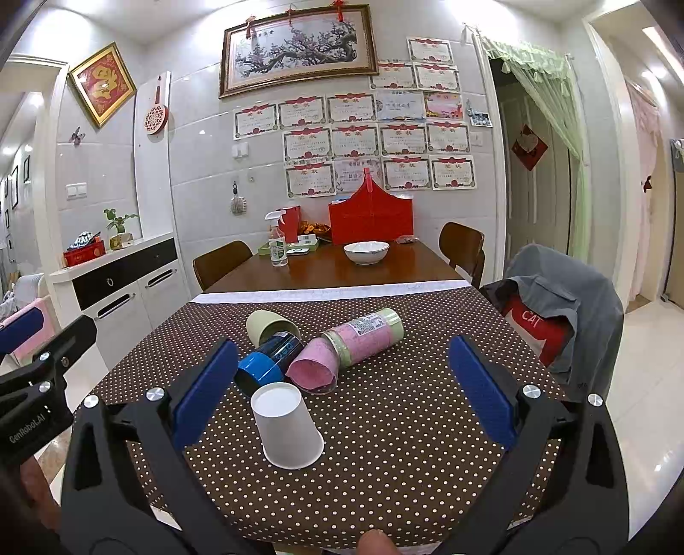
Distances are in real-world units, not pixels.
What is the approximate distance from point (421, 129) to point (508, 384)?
152.6 cm

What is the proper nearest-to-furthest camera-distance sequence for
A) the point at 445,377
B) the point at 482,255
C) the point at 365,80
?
the point at 445,377
the point at 482,255
the point at 365,80

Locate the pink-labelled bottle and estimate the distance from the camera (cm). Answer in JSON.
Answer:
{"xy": [368, 335], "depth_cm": 39.6}

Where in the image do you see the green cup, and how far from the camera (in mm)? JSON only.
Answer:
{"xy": [267, 327], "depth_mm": 410}

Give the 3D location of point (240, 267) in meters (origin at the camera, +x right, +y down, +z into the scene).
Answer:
(-0.436, 0.014, 1.054)

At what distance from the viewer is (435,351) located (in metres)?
0.415

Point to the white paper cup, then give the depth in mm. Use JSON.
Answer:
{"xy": [289, 425], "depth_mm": 213}

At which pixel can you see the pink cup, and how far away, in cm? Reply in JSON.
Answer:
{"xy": [314, 369], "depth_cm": 34.0}

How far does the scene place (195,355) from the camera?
0.439m

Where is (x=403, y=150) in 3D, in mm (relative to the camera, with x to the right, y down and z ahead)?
(331, -635, 1351)

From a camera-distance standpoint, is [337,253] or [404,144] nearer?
[337,253]

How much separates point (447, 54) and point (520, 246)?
6.015 feet

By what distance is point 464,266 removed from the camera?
101.5 centimetres

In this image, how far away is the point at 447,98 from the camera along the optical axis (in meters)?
1.238

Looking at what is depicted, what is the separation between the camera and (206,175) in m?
1.428

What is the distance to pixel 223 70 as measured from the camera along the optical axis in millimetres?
1206

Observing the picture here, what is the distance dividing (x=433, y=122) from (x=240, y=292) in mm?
1330

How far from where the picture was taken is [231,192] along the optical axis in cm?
145.6

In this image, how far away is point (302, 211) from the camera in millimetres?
1473

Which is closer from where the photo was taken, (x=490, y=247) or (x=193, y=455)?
(x=193, y=455)

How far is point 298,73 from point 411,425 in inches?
65.21

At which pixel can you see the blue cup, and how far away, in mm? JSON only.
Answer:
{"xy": [265, 363], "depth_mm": 334}
